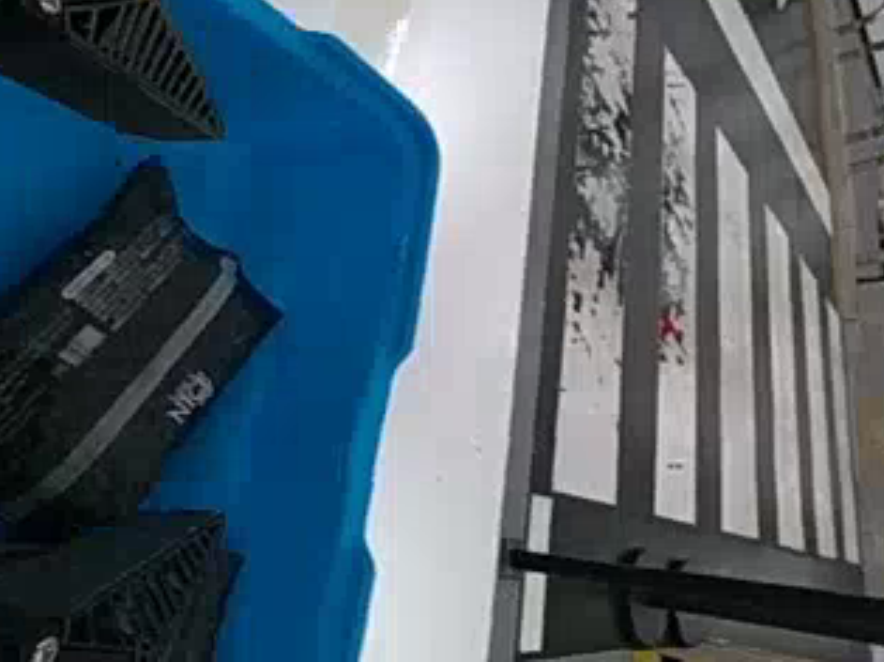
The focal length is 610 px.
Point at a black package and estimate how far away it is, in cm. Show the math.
Pixel: (119, 359)
Edges: (17, 289), (172, 444)
Apparent size = sqrt((172 - 17)^2 + (444 - 289)^2) = 219 px
True size: about 7.6 cm
Depth = focal length * true size / apparent size = 610 * 7.6 / 219 = 21.2 cm
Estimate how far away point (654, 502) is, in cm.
230.4
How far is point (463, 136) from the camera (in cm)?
44.3
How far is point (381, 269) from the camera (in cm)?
27.9
